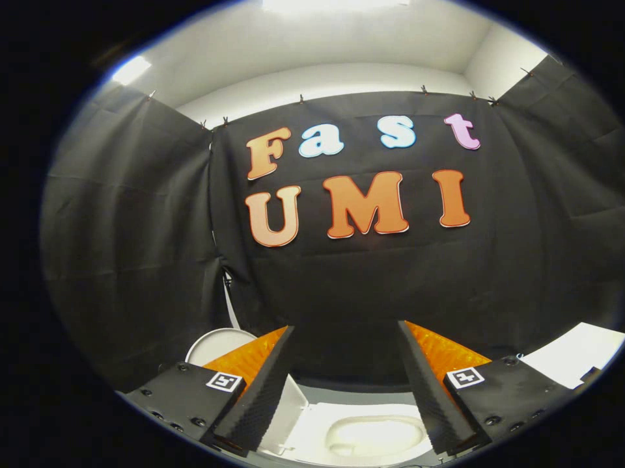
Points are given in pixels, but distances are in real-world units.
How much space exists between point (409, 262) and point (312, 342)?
2.528 feet

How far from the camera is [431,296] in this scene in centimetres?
88.7

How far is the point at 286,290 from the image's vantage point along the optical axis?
3.706 feet

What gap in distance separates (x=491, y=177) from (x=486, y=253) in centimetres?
47.6

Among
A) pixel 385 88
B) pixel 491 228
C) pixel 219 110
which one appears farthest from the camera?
pixel 219 110

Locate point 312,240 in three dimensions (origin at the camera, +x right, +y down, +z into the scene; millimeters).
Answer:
(-3, 39, 1067)

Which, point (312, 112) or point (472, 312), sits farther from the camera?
point (312, 112)

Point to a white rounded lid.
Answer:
[219,342]

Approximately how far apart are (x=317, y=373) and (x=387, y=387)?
19.09 inches

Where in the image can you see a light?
(335, 4)

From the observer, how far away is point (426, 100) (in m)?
0.886

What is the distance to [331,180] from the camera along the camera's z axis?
3.368ft

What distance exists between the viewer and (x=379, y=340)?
97.7 centimetres

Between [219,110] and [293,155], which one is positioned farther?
[219,110]

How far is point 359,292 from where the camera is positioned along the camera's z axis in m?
0.999

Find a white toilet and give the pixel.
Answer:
(322,426)

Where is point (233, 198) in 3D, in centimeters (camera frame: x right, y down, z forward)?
(-49.1, -24.9, 123.6)

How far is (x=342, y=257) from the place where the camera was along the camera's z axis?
102.1cm

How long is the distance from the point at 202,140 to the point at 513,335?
2455 mm

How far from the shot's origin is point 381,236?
3.160ft
